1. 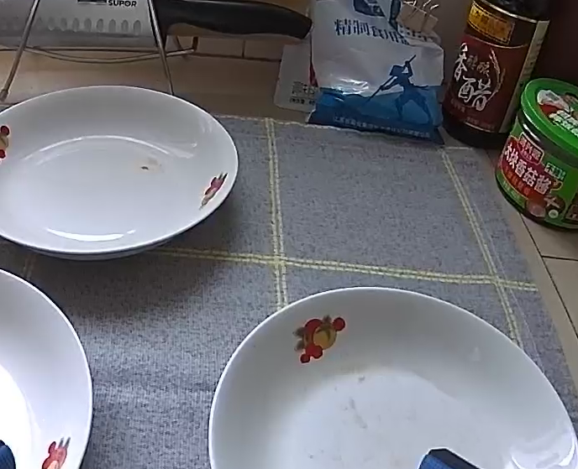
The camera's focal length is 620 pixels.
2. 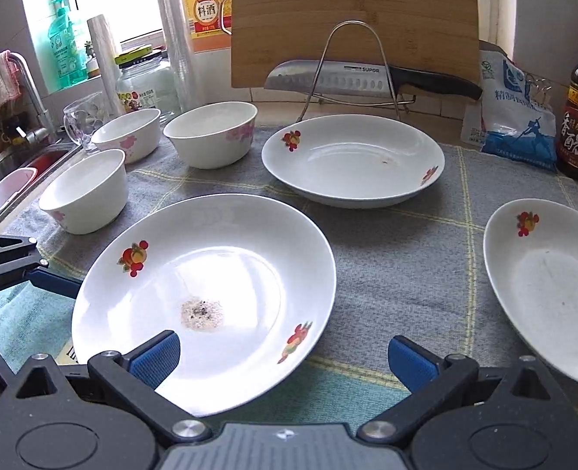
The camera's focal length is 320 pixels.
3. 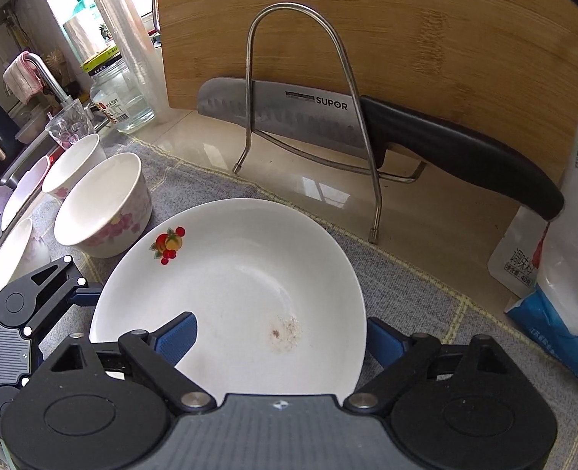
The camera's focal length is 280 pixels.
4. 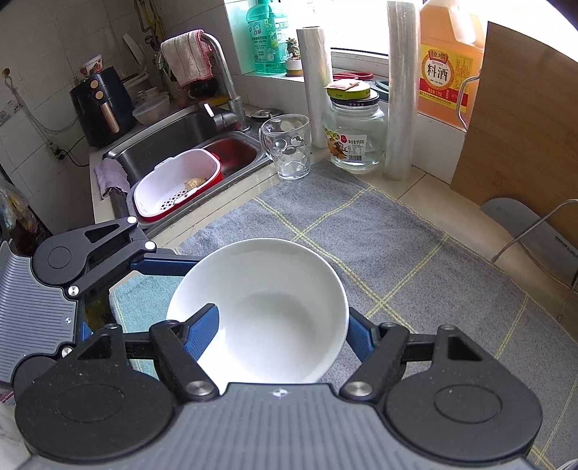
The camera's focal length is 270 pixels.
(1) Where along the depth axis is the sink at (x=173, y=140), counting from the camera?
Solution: 90.2 cm
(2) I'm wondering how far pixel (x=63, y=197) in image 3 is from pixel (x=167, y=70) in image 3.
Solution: 21.0 cm
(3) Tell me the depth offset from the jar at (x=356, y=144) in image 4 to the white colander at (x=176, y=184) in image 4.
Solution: 21.7 cm
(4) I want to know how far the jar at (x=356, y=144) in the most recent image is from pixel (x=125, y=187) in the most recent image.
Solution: 59.9 cm
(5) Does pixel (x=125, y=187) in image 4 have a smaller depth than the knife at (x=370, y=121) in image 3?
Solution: no
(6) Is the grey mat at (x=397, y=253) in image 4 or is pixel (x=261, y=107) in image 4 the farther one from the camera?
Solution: pixel (x=261, y=107) in image 4
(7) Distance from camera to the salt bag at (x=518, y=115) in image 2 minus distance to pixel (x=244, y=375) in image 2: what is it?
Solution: 15.0 cm
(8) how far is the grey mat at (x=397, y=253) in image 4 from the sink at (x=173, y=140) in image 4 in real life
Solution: 89.7 cm
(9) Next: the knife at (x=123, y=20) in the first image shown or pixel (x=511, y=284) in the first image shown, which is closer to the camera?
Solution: pixel (x=511, y=284) in the first image shown
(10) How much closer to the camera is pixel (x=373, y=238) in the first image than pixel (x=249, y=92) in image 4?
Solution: 31.7 cm
